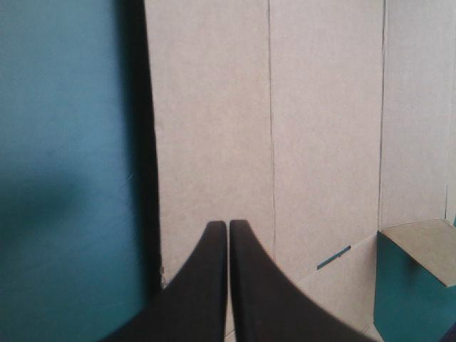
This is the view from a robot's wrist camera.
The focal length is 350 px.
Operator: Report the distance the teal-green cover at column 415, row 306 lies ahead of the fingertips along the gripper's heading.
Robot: 24.0 centimeters
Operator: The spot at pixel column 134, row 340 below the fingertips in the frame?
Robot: yes
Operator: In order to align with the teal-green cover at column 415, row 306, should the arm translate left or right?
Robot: right
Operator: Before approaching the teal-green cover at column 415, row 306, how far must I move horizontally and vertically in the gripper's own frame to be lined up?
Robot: 23.5 centimeters to the right, then 26.0 centimeters down
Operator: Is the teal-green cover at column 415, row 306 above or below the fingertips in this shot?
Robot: below
